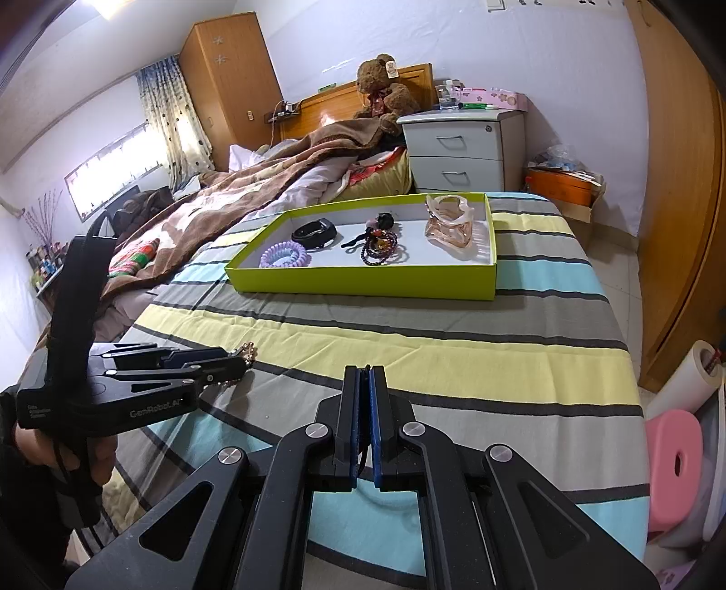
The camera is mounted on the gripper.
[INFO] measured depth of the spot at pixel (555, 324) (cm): 16.6
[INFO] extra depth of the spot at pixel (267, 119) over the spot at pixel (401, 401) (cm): 176.2
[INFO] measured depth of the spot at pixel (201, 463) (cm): 15.0
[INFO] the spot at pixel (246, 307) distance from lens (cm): 28.0
